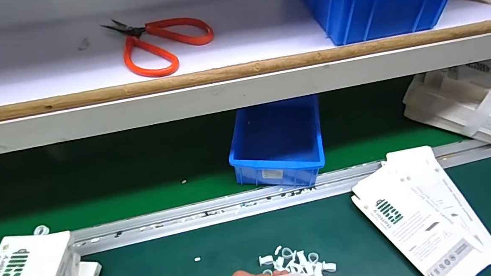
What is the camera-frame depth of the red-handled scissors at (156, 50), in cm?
35.4
